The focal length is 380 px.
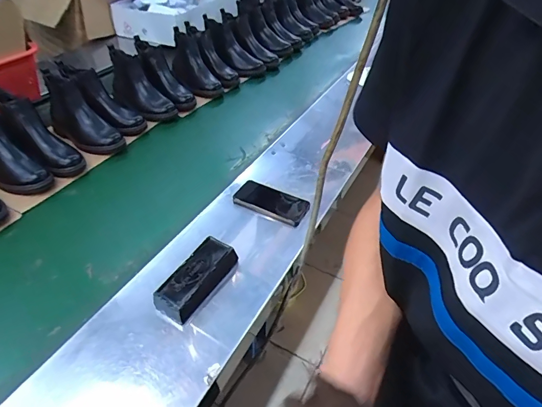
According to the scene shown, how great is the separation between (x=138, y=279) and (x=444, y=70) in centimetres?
59.4

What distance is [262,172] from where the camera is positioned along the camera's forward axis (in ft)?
3.050

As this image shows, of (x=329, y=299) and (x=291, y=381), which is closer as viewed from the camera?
(x=291, y=381)

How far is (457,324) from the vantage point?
26.9 centimetres

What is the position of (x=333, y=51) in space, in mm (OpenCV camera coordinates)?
(271, -662, 1674)

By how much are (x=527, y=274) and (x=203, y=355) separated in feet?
1.610

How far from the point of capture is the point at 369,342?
0.380 meters

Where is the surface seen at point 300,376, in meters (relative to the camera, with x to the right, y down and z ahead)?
(0.102, 0.588, 1.304)

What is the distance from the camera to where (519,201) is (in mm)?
209

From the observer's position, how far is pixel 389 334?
1.259 ft

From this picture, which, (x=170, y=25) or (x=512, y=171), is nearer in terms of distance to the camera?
(x=512, y=171)

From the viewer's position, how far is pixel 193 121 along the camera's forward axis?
113.9 centimetres

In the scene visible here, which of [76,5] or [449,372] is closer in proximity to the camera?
[449,372]

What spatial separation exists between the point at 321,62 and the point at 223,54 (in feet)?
1.620

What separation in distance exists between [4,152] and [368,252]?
2.591ft

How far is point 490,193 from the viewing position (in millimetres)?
229

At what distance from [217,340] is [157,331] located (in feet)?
0.319

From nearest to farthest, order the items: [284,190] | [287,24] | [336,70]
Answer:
[284,190] → [287,24] → [336,70]

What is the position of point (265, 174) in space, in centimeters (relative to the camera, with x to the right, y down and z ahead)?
(-1.4, -6.9, 92.0)

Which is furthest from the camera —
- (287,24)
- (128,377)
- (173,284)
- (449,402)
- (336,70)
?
(336,70)

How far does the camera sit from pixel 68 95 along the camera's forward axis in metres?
0.948

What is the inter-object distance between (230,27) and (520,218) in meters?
1.291

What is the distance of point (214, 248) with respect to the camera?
68.4cm
